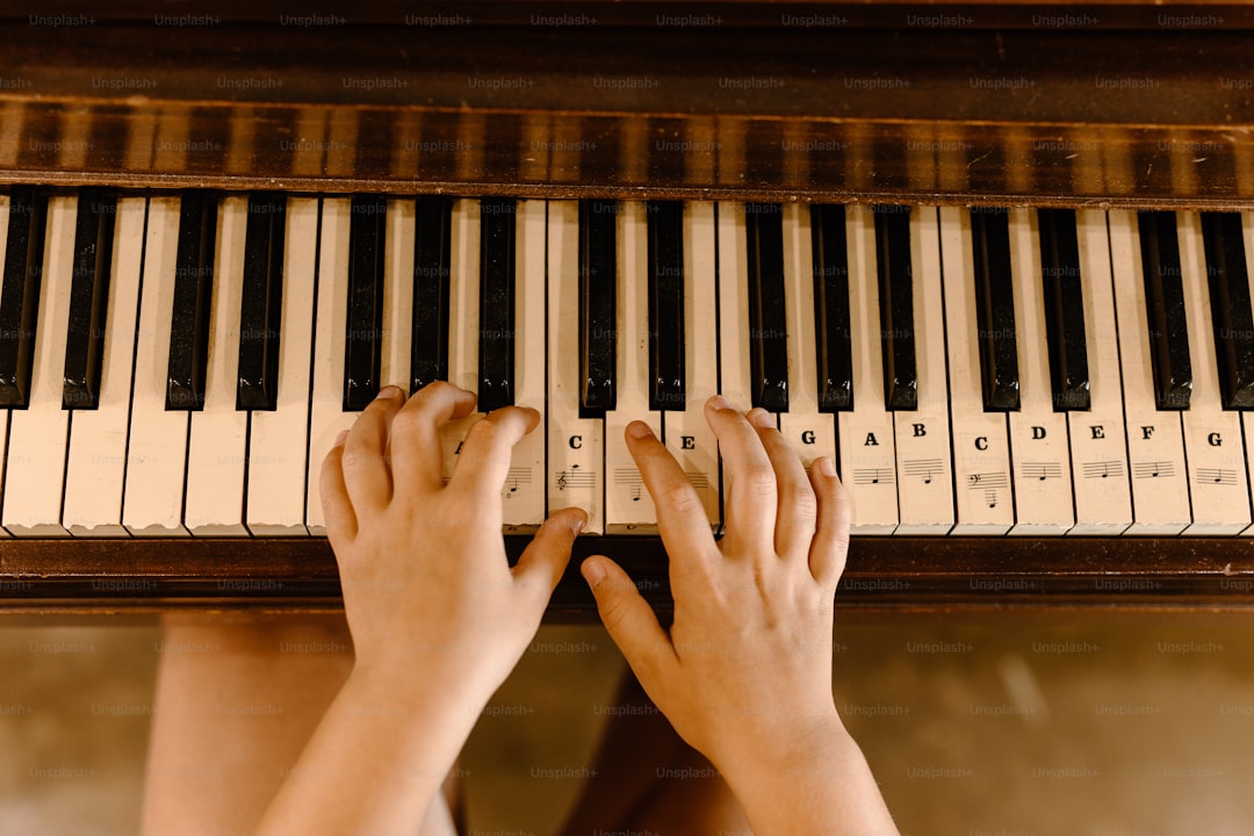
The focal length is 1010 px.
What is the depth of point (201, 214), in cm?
42.8
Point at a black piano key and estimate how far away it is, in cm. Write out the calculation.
Location: (89, 300)
Edge pixels: (79, 408), (96, 192)
Size in pixels = sqrt((96 - 79)^2 + (408 - 192)^2) = 217 px
True size: about 9.0 cm
Distance from the camera = focal length * true size / size in pixels = 1010 * 9.0 / 217 = 41.9 cm
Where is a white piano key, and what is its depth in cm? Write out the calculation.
Location: (150, 393)
Edge pixels: (152, 533), (161, 197)
Size in pixels = sqrt((161 - 152)^2 + (533 - 197)^2) = 336 px
True size: about 13.7 cm
Distance from the camera = focal length * true size / size in pixels = 1010 * 13.7 / 336 = 41.2 cm
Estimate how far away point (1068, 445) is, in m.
0.423
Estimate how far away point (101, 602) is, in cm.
43.9
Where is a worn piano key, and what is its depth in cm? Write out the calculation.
Location: (114, 393)
Edge pixels: (89, 535), (135, 197)
Size in pixels = sqrt((135 - 89)^2 + (535 - 197)^2) = 341 px
True size: about 13.9 cm
Distance from the camera = focal length * true size / size in pixels = 1010 * 13.9 / 341 = 41.2 cm
